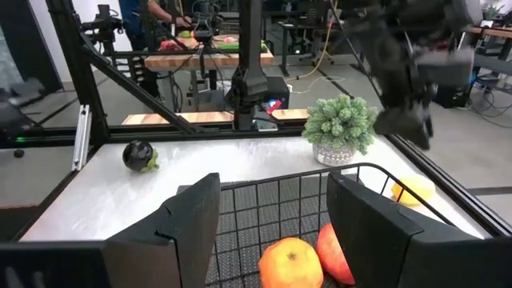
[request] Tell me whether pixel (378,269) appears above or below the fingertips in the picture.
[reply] Below
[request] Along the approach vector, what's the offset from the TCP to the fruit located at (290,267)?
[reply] About 119 millimeters
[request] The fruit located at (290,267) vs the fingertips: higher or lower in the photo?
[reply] Lower
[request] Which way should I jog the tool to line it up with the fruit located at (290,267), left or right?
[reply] Right
